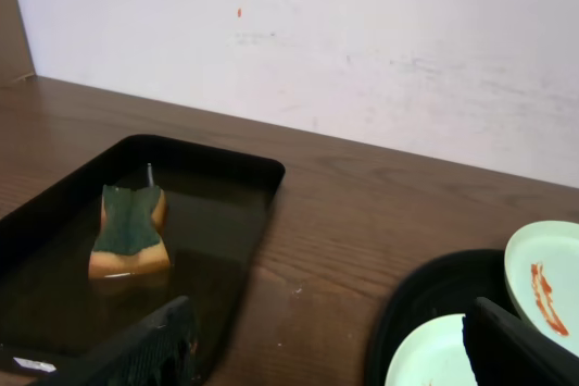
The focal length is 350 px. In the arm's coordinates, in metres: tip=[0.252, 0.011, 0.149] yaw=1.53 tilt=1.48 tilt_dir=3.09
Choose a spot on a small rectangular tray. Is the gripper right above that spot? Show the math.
Small rectangular tray: at (52, 313)
Where the gripper would land: below the picture
Offset right in the picture: about -0.172 m
Offset up in the picture: about 0.103 m
Picture right, in the arm's axes = (cos(yaw), sin(yaw)) = (cos(1.53), sin(1.53)) = (0.041, 0.999)
Picture up, in the arm's axes = (-sin(yaw), cos(yaw)) = (-0.999, 0.041)
Move = offset right * picture right + offset up * picture up = -0.172 * (0.041, 0.999) + 0.103 * (-0.999, 0.041) = (-0.110, -0.168) m
Goal = tip + move = (0.252, 0.011) + (-0.110, -0.168) = (0.142, -0.157) m
Distance to move = sqrt((-0.110)^2 + (-0.168)^2) = 0.201 m
Lined up (within 0.02 m)? 0.201 >= 0.02, so no
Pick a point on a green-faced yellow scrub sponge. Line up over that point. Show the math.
Green-faced yellow scrub sponge: at (129, 253)
Where the gripper would land: below the picture
Offset right in the picture: about -0.138 m
Offset up in the picture: about 0.148 m
Picture right, in the arm's axes = (cos(yaw), sin(yaw)) = (cos(1.53), sin(1.53)) = (0.041, 0.999)
Picture up, in the arm's axes = (-sin(yaw), cos(yaw)) = (-0.999, 0.041)
Move = offset right * picture right + offset up * picture up = -0.138 * (0.041, 0.999) + 0.148 * (-0.999, 0.041) = (-0.154, -0.132) m
Goal = tip + move = (0.252, 0.011) + (-0.154, -0.132) = (0.098, -0.121) m
Distance to move = sqrt((-0.154)^2 + (-0.132)^2) = 0.203 m
Lined up before moving (within 0.02 m)? 0.203 >= 0.02, so no
